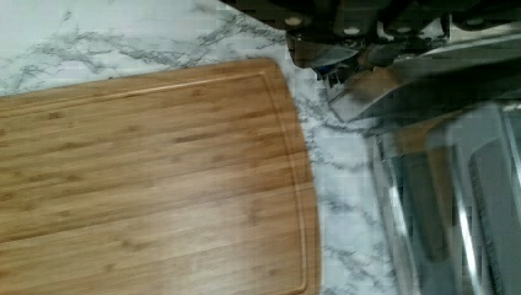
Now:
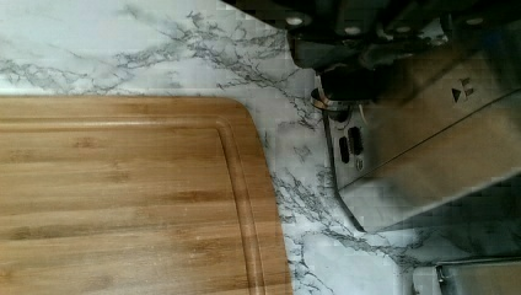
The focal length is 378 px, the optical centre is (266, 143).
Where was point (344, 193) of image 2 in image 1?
[332, 103]
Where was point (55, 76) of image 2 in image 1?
[168, 56]
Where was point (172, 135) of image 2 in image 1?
[238, 83]
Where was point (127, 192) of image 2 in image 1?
[222, 115]
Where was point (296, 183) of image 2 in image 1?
[307, 101]
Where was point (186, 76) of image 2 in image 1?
[238, 45]
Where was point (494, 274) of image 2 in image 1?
[395, 135]
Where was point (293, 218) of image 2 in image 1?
[307, 119]
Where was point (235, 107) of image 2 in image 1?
[269, 62]
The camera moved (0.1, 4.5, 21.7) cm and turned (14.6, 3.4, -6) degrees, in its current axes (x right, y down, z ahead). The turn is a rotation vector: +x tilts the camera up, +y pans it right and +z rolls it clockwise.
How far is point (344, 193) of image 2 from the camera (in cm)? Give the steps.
Match in image 1: (332, 103)
Lens distortion: small
With the camera's turn undone = (332, 103) rotated by (-14.6, -3.4, 6) degrees = (308, 206)
Parallax in x = 308 − 344 = -36 px
Pixels from centre = 308 − 266 = 42 px
Depth = (focal length × move right − pixels from centre × move ahead) / parallax = (378 × 0.1 − 42 × 21.7) / (-36) = (37.8 − 911.4) / (-36) = -873.6 / (-36) = 24.3 cm
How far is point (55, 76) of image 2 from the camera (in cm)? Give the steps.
Match in image 1: (168, 56)
Lens distortion: small
With the camera's turn undone = (168, 56) rotated by (-14.6, -3.4, 6) degrees = (151, 142)
Parallax in x = 151 − 55 = 96 px
Pixels from centre = 151 − 266 = -115 px
Depth = (focal length × move right − pixels from centre × move ahead) / parallax = (378 × 0.1 − (-115) × 21.7) / 96 = (37.8 − (-2495.5)) / 96 = 2533.3 / 96 = 26.4 cm
